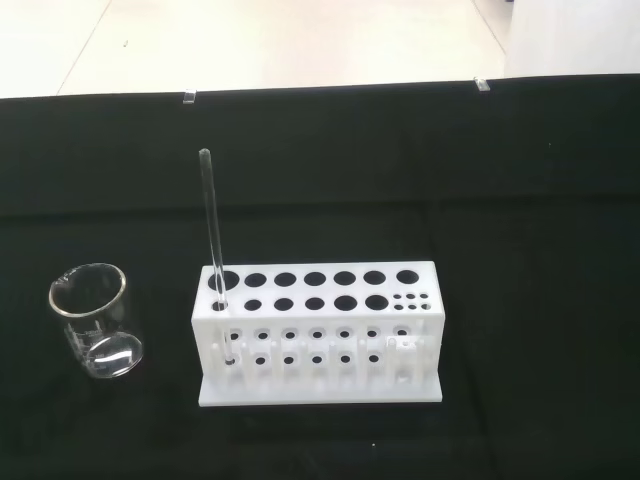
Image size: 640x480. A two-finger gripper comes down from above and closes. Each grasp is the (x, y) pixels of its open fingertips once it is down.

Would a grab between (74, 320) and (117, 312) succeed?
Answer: No

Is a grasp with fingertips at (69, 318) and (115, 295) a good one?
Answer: No

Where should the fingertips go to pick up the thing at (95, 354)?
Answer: [[46, 328], [142, 291]]

